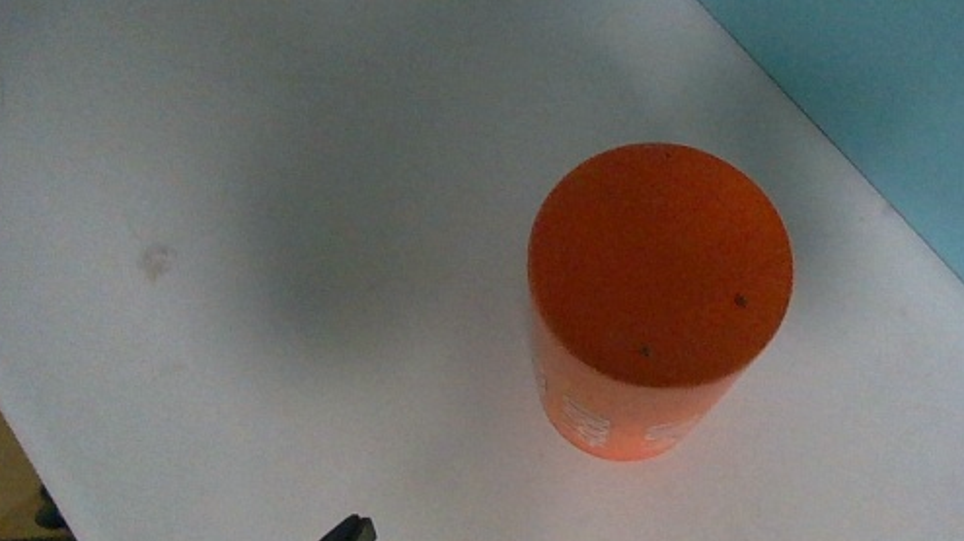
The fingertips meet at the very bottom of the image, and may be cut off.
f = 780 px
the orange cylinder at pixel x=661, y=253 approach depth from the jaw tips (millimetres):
48
